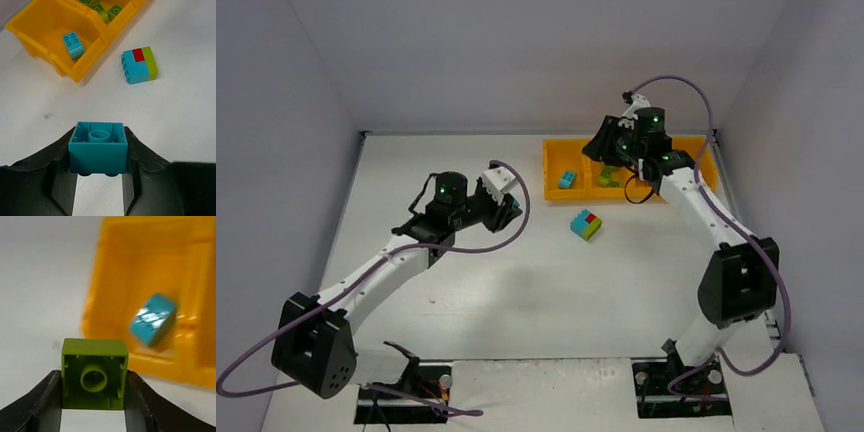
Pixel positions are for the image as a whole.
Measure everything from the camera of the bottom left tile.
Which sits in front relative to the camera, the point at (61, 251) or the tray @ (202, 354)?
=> The tray @ (202, 354).
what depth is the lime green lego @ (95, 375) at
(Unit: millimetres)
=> 141 mm.
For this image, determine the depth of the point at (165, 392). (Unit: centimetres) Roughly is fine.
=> 35 cm.
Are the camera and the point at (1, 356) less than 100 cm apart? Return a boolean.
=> True
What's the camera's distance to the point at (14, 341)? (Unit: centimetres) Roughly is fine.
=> 47 cm.
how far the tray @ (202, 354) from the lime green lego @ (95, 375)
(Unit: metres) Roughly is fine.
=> 0.20 m.
